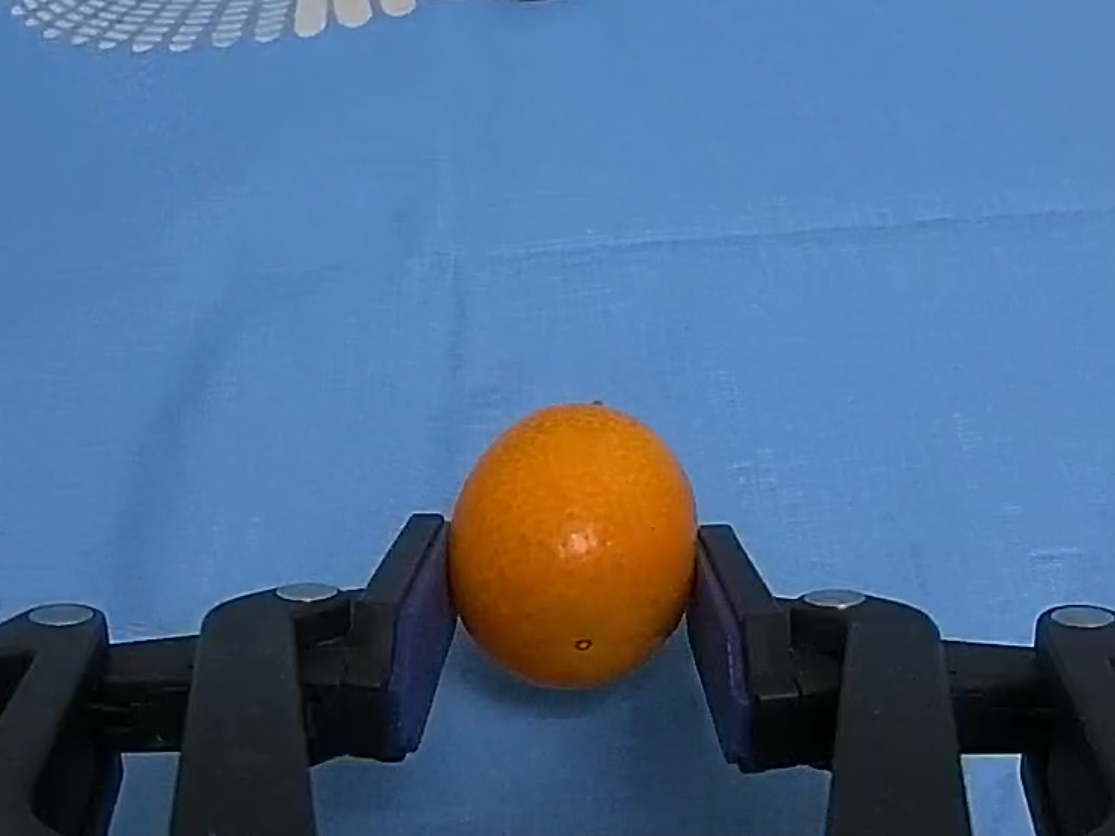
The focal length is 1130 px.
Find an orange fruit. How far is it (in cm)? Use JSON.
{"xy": [571, 520], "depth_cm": 12.5}
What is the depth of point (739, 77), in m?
0.292
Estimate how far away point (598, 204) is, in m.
0.254
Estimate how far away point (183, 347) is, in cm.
22.8
